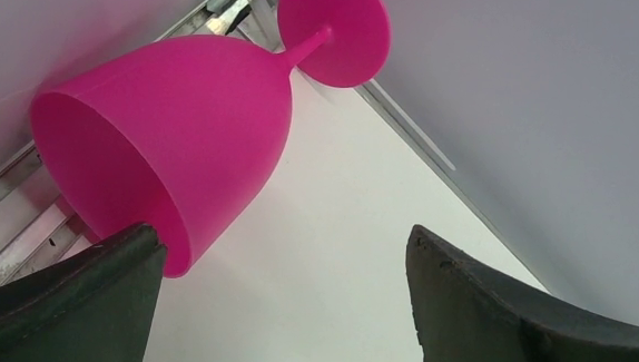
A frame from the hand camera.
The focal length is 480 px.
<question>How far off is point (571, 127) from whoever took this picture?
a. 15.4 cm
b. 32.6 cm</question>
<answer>b</answer>
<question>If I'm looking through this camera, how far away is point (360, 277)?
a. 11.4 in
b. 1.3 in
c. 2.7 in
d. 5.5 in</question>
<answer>a</answer>
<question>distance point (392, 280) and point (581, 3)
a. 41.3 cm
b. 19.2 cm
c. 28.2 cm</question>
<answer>b</answer>
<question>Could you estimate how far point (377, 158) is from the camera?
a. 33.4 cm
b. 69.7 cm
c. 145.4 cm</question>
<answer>a</answer>
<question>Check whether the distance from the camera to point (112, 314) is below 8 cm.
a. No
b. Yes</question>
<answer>a</answer>
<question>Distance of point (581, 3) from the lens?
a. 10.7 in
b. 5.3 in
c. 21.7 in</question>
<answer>a</answer>
